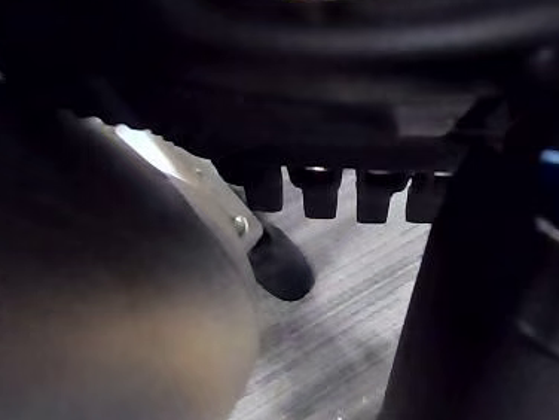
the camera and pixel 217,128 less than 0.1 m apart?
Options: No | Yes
Yes
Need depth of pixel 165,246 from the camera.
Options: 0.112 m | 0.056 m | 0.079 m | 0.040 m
0.112 m
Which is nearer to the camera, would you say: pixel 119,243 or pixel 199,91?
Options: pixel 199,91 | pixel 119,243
pixel 199,91
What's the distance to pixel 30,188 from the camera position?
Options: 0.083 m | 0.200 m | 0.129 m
0.083 m
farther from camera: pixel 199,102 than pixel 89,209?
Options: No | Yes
No
